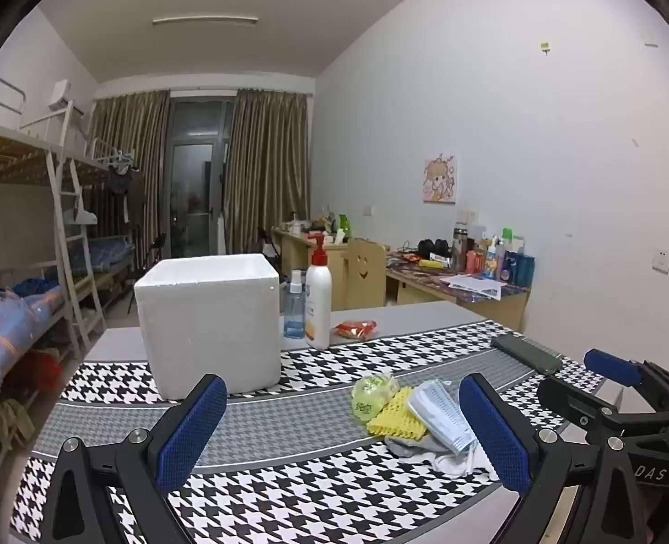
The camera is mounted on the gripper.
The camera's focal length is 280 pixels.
Depth-wise, the spot at pixel (445, 291) or the spot at pixel (154, 278): which comes first? Reply in plain English.
It's the spot at pixel (154, 278).

How far apart, point to point, are the spot at pixel (143, 225) and the spot at pixel (294, 354) (mm)? Reply in plain English.
roughly 3683 millimeters

How far away does the spot at pixel (294, 354) sit from the point where this was shot (mm)? Reply in plain English.
It's roughly 463 millimeters from the lens.

Checking: how far is the spot at pixel (226, 88) from my camera right now (mm)? Reply in plain English.
The spot at pixel (226, 88) sits about 3180 millimeters away.

Find the distance between the spot at pixel (143, 225) and the camera. [mm] Reply in plain English.
The depth is 3089 millimeters.

Does the spot at pixel (385, 121) sit beyond the 1000 millimeters mark from the camera? Write 1 for yes and 0 for no.
1

Can you tell how far the spot at pixel (380, 437) is from the camera (mm)? Reply in plain English.
That's 277 millimeters.

